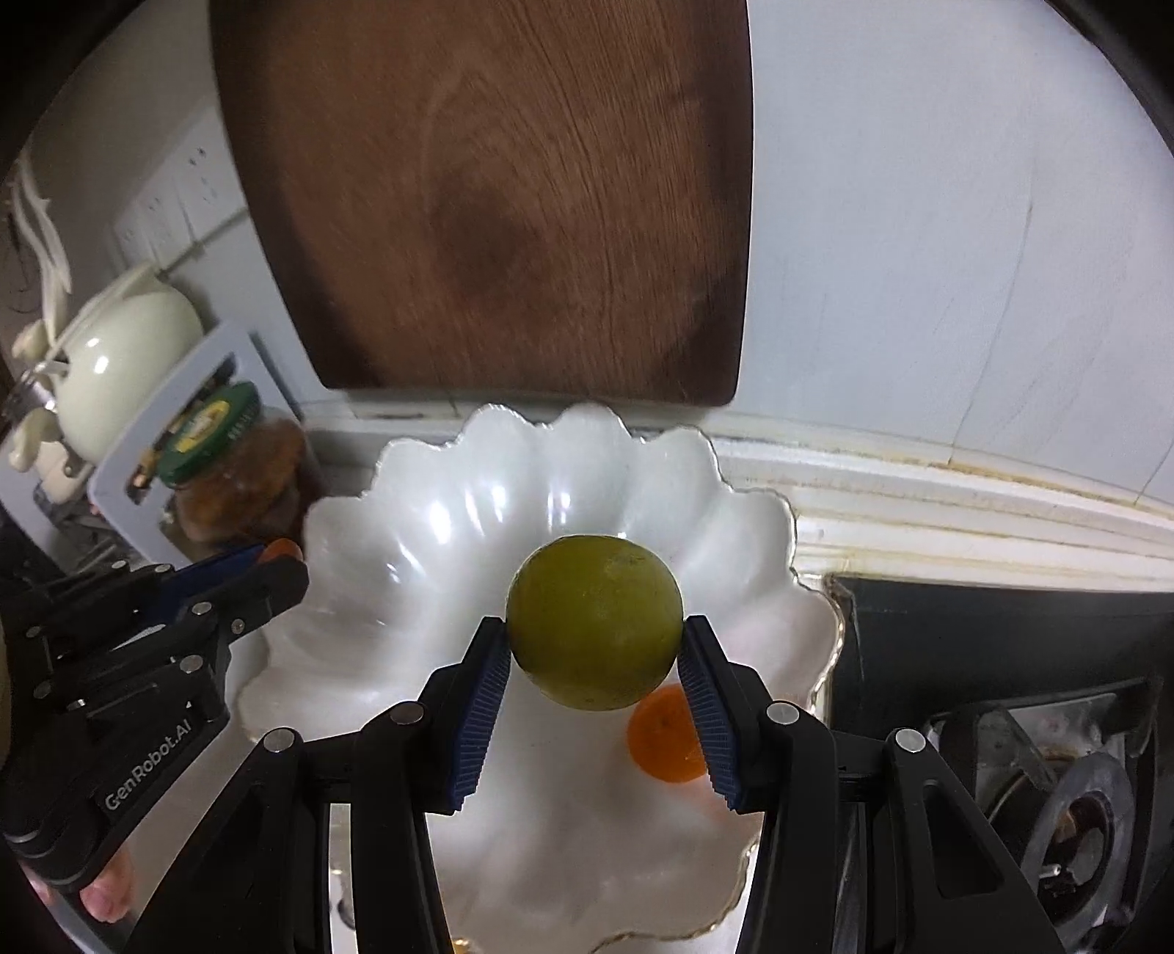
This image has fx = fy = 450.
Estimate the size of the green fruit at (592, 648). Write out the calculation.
Physical span ≈ 4.4 cm
Endpoints: (590, 710), (598, 536)
Apparent span = √((598 - 590)² + (710 - 536)²) = 174 px
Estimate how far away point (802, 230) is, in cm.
16.0
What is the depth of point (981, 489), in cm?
21.8
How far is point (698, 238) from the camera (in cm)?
14.9
